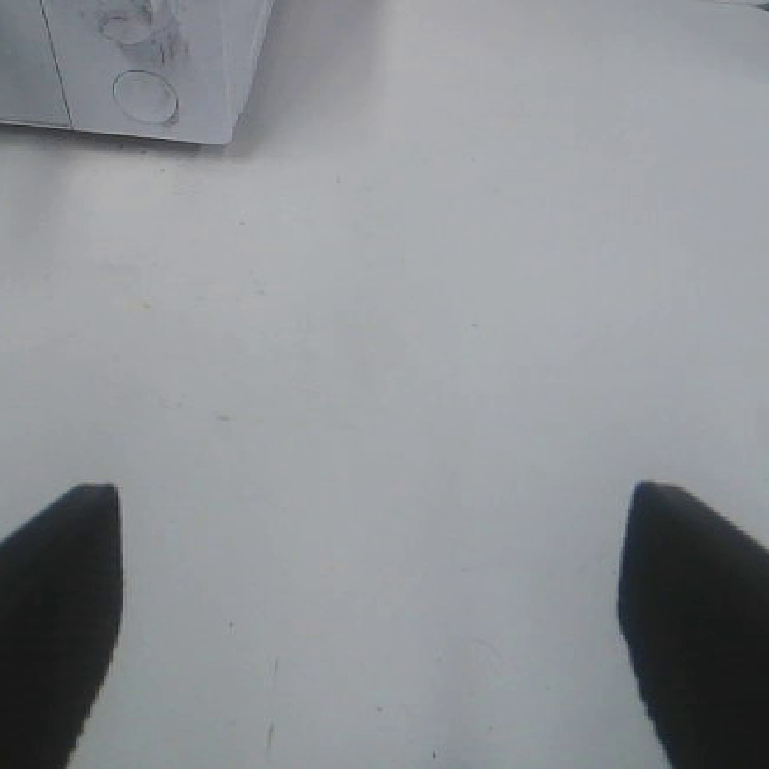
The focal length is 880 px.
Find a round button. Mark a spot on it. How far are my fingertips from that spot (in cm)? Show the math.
Where the fingertips would meet: at (378, 546), depth ≈ 12.0 cm
Round button: at (148, 97), depth ≈ 49.3 cm
Forward = object depth - fingertip depth = 49.3 - 12.0 = 37.3 cm
Right of the fingertips ≈ -12.8 cm
Down from the fingertips ≈ -15.5 cm
Straight-line distance = √(forward² + right² + down²) = √(37.3² + (-12.8)² + (-15.5)²) = 42.4 cm
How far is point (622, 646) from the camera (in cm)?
36.1
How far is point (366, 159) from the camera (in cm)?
54.5
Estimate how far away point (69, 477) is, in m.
0.39
